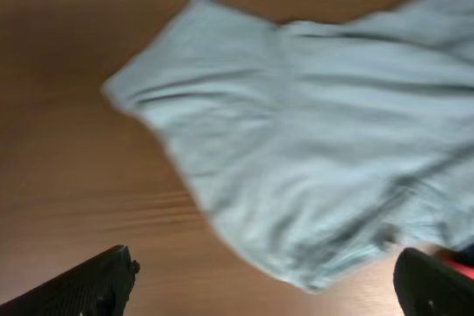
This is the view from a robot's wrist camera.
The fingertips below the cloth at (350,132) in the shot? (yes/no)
Yes.
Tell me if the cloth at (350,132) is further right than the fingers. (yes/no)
Yes.
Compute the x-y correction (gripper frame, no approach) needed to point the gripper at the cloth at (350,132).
Right 9.9 centimeters and down 3.9 centimeters.
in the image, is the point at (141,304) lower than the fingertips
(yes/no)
Yes.
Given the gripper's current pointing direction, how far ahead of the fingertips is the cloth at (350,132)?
24.0 centimeters.
